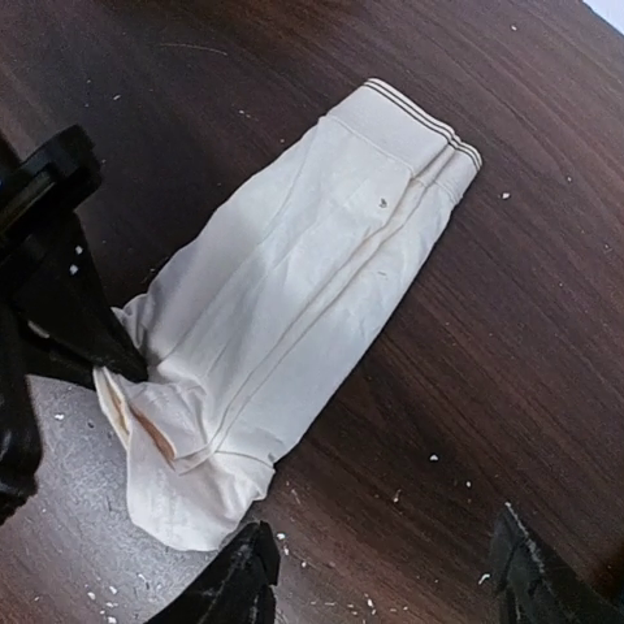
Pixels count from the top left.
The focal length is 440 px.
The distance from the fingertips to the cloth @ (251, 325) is 116 millimetres.
